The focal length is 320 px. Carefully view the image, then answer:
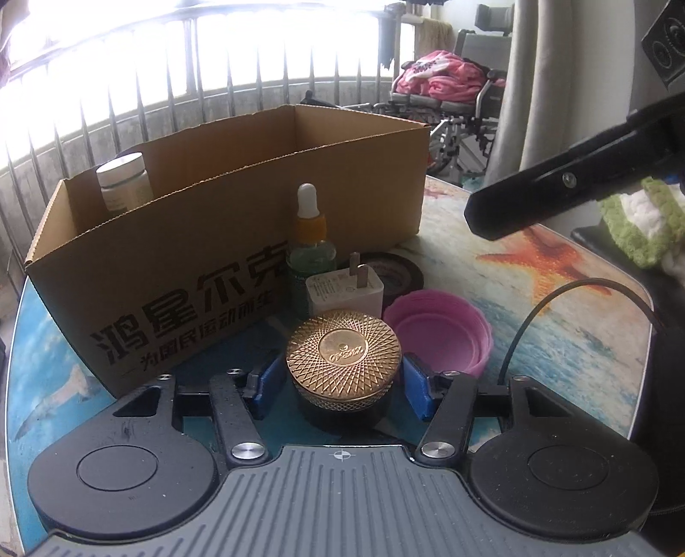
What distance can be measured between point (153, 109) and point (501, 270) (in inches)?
59.93

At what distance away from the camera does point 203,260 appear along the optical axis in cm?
16.0

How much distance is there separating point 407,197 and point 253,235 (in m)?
0.137

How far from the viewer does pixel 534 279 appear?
249mm

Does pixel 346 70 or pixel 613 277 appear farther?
pixel 346 70

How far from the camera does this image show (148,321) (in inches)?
5.98

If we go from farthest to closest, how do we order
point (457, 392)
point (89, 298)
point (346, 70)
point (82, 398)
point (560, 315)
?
point (346, 70) > point (560, 315) > point (82, 398) > point (89, 298) > point (457, 392)

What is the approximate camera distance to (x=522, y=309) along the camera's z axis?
22.1 cm

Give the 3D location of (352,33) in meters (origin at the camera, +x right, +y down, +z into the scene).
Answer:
(0.023, -1.314, 1.310)

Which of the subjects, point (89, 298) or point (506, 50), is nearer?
point (89, 298)

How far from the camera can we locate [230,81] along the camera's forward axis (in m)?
1.191

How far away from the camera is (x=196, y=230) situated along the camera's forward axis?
148mm

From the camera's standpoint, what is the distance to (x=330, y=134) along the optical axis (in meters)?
0.330

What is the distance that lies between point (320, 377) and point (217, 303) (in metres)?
0.093

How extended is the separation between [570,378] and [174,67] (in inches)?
64.12

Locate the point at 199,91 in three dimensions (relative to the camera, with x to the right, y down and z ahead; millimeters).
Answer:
(-672, -876, 1151)

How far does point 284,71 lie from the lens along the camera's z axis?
1279 millimetres

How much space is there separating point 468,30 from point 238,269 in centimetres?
176.6

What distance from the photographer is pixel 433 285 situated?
0.245 m

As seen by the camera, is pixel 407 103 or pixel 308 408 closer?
pixel 308 408

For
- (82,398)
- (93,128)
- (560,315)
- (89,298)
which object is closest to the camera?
(89,298)

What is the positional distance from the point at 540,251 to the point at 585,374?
0.155 metres

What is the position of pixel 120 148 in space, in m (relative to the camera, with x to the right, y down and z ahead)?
(-1.022, -0.614, 1.083)
